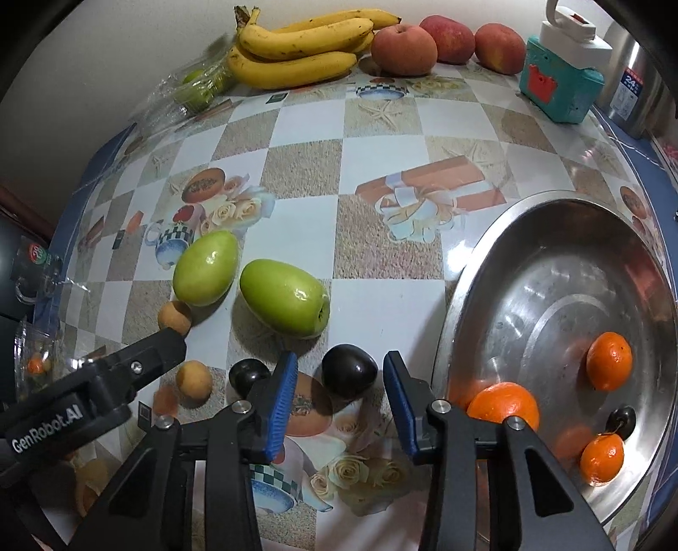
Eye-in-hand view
Prompt: If a cloth is pulled across the picture starting from the right edge, which gets covered first: the small dark fruit at (x=349, y=370) or the orange at (x=502, y=400)?
[a] the small dark fruit
[b] the orange
Response: [b]

Prompt: If a robot misplaced the small dark fruit at (x=349, y=370) onto the orange at (x=502, y=400)'s location, which direction in the image fixes it, right or left?
[a] right
[b] left
Response: [b]

